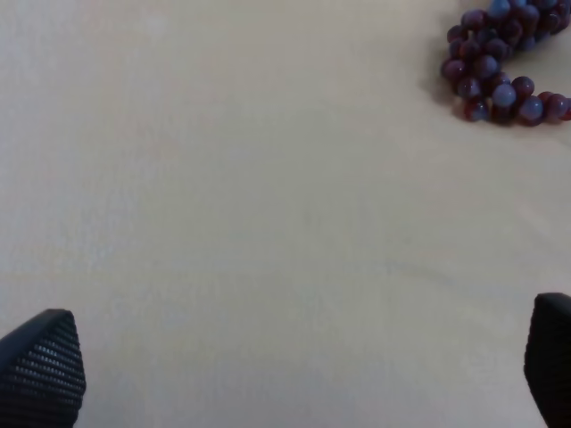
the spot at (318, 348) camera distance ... 36.9 centimetres
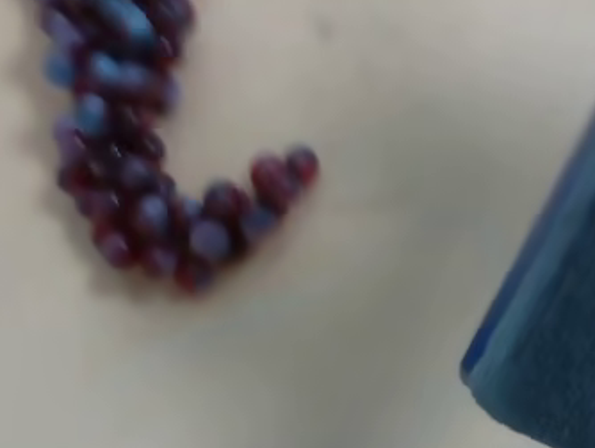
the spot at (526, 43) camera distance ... 55.6 centimetres
